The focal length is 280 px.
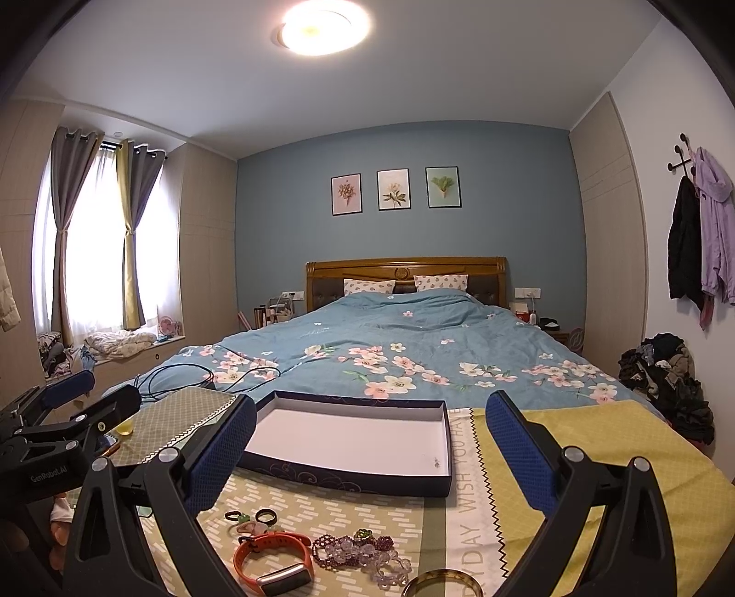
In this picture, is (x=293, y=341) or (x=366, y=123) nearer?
(x=293, y=341)

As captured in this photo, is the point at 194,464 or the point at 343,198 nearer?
the point at 194,464

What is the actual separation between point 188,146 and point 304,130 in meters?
1.216

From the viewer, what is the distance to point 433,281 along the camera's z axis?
2219 mm

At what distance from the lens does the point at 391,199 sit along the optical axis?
2.432m

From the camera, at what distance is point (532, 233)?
216.6cm

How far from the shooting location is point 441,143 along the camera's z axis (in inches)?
87.87

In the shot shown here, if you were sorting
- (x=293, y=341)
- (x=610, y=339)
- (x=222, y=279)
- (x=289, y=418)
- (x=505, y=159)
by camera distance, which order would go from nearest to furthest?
(x=289, y=418) < (x=293, y=341) < (x=610, y=339) < (x=505, y=159) < (x=222, y=279)

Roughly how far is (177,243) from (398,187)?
2122mm

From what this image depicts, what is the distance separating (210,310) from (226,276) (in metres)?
0.442

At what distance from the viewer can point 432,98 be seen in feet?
5.923

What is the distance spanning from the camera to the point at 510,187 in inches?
84.43

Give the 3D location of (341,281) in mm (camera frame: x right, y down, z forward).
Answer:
(-252, -332, 2535)

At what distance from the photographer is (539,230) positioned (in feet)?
7.020

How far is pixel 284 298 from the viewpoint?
281.5 centimetres

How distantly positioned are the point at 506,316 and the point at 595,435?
1.551m

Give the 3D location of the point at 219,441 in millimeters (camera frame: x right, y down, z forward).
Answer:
(-48, 40, 76)
